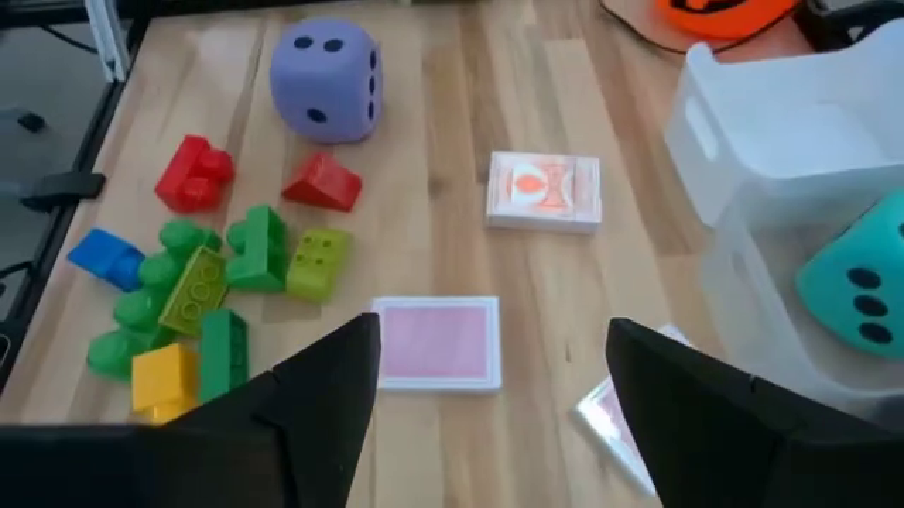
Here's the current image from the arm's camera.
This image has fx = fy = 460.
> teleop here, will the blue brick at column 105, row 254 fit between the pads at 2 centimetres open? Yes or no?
No
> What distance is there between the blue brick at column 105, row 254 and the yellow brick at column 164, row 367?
Roughly 11.8 centimetres
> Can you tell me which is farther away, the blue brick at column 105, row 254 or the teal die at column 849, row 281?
The blue brick
